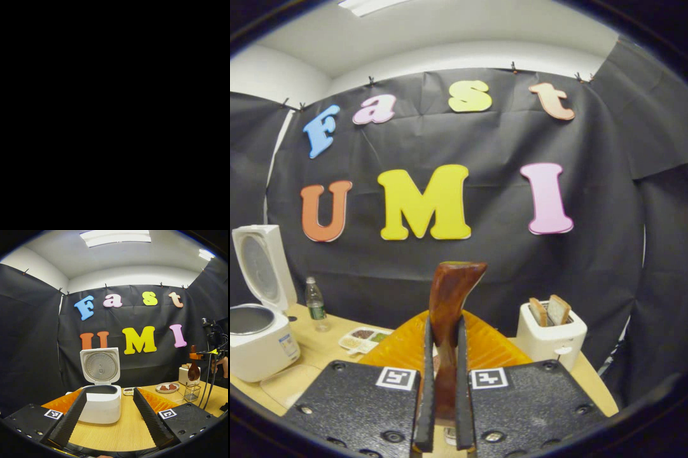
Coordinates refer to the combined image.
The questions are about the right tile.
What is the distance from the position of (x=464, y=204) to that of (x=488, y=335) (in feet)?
2.20

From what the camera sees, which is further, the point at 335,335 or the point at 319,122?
the point at 319,122

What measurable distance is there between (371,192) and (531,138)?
71.1 centimetres

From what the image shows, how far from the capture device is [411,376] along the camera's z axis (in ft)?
0.20

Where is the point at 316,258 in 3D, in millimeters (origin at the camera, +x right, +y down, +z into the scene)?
(-638, 150, 743)

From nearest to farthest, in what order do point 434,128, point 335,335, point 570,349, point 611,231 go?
point 570,349, point 335,335, point 611,231, point 434,128

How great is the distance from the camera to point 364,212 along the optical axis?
2.546ft

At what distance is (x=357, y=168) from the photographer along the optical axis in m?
0.80

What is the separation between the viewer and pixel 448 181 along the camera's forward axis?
759 millimetres

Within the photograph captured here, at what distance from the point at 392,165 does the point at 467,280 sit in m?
0.80

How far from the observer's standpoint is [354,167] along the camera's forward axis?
797 mm

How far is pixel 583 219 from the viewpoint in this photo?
0.68 meters

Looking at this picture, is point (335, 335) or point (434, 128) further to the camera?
point (434, 128)

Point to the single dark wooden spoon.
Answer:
(449, 318)

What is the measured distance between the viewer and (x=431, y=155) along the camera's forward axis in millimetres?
772

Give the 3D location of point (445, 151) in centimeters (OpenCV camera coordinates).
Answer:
(-5.0, -35.4, 76.7)

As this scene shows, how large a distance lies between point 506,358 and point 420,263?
69.7cm

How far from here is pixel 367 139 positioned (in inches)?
31.57
